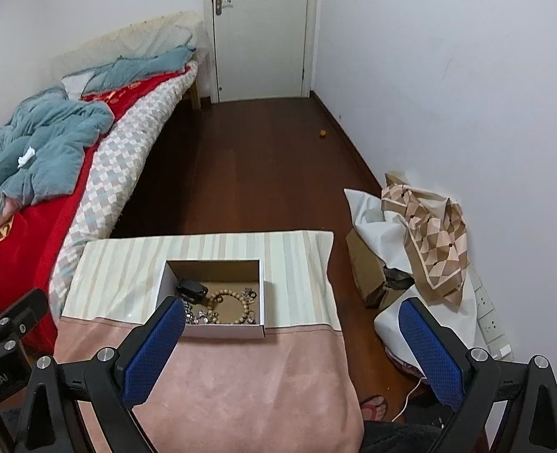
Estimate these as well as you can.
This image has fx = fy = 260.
<question>distance from pixel (242, 142) to pixel (197, 161) in cm? Tell me briefly.</question>
<answer>Looks like 34.6 centimetres.</answer>
<question>From the camera, how far is pixel (276, 46) in cm? Tell me briefly.</question>
<answer>Looks like 185.5 centimetres.</answer>
<question>the depth at pixel (242, 142) in cm? Answer in a sentence.</question>
<answer>That's 168.4 centimetres.</answer>
